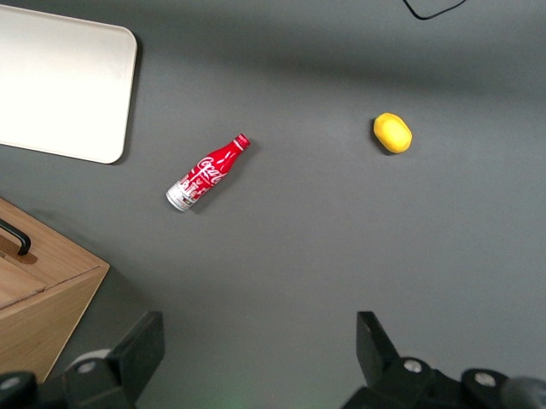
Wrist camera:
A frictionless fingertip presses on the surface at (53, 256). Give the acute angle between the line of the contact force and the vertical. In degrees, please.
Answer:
89°
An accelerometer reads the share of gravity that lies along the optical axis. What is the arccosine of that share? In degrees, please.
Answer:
5°
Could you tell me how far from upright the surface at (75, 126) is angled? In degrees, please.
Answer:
90°
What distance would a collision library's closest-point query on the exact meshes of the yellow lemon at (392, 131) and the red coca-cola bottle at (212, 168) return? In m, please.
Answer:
0.238 m
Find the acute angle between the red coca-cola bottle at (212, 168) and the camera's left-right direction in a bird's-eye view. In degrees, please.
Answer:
42°
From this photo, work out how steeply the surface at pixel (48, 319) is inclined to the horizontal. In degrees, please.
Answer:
89°
